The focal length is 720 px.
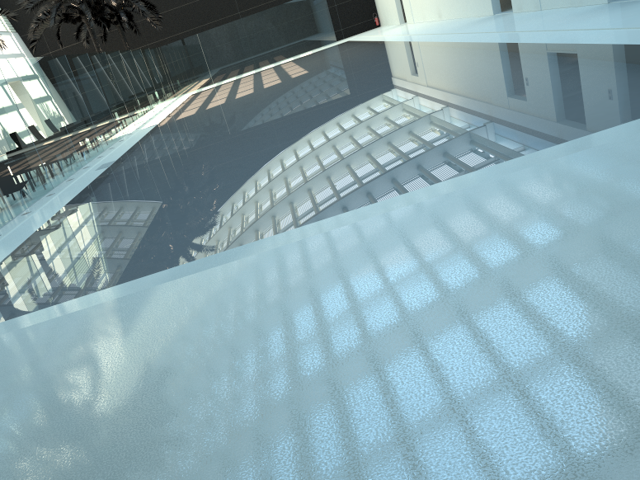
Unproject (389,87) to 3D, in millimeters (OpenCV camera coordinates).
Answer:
(1270, -2748, 14109)

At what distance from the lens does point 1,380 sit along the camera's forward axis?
4.66 metres

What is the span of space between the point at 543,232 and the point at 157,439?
8.28 feet

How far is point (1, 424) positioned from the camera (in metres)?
3.93

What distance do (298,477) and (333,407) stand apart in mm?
500

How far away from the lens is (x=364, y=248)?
506 centimetres

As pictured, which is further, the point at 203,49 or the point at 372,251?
the point at 203,49

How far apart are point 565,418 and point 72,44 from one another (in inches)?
1697

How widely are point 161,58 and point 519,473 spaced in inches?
1585

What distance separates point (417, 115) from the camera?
10126 millimetres

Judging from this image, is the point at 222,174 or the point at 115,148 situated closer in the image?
the point at 222,174

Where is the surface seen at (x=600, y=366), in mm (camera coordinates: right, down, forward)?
(1072, 485, 2771)

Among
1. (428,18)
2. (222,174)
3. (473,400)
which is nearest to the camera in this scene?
(473,400)

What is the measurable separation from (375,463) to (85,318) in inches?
140

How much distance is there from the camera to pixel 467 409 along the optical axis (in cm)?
273

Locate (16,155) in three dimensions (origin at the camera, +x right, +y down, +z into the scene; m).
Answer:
(-5.85, -1.61, 14.05)

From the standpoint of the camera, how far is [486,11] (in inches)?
920

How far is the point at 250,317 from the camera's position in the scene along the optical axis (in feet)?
14.5

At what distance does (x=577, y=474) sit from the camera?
2.20 meters

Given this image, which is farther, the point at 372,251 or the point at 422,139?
the point at 422,139

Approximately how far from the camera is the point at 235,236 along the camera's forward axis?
6747 mm

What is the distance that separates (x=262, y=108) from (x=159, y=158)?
4.16 meters

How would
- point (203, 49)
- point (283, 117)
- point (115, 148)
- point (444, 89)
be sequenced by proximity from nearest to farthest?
point (444, 89), point (283, 117), point (115, 148), point (203, 49)
